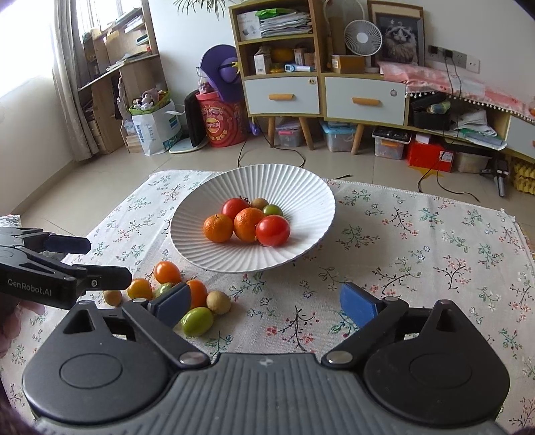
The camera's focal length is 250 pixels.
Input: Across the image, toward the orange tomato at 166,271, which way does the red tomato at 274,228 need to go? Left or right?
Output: left
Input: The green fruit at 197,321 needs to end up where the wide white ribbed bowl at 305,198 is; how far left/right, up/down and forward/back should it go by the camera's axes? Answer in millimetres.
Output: right: 117; up: 127; forward: 105
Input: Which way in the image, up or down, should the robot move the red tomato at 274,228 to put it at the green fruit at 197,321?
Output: down
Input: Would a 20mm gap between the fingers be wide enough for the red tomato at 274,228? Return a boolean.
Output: false
